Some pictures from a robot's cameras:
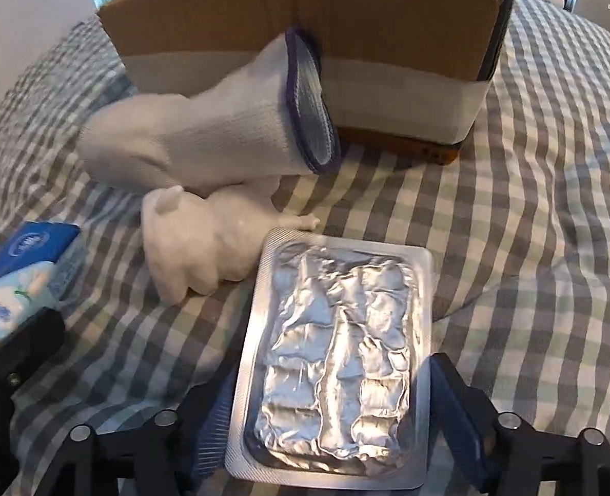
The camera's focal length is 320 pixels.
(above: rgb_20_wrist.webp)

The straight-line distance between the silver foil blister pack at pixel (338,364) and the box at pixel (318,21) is 12.9cm.
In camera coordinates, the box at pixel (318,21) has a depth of 10.3cm.
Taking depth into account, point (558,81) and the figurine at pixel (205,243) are 28.9cm apart.
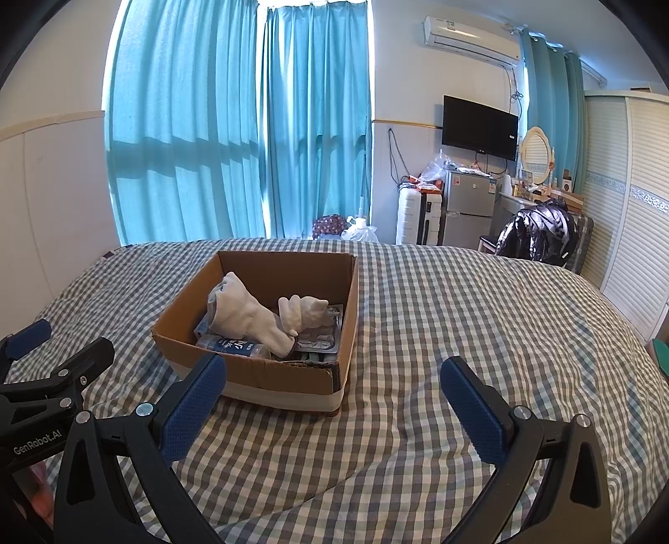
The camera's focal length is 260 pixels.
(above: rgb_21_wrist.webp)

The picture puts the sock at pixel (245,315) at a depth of 29.4cm.
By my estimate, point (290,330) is 32.4cm from the camera.
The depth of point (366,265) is 51.2cm.
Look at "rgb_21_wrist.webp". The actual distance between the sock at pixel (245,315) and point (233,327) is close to 2.1cm.
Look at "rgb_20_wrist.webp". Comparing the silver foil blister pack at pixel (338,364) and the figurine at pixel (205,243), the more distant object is the figurine.
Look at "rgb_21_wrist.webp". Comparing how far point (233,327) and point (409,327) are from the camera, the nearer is point (233,327).
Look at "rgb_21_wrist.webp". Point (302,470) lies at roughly 20.9cm from the camera.
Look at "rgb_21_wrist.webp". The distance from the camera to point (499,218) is 179.5cm.
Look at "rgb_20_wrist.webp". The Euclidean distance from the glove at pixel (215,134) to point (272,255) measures 5.1cm.
